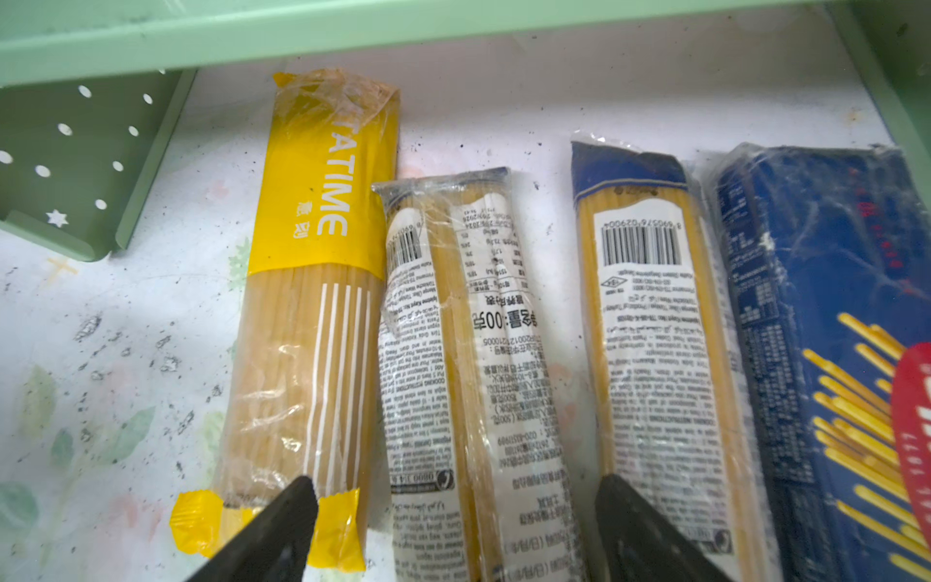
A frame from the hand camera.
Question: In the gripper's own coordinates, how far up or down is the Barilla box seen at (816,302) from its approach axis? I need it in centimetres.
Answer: 3.2 cm up

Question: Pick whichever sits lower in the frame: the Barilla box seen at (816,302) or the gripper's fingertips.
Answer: the gripper's fingertips

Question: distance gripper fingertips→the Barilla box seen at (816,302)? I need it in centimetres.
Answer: 15.7 cm

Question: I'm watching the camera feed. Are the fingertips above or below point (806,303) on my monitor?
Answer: below

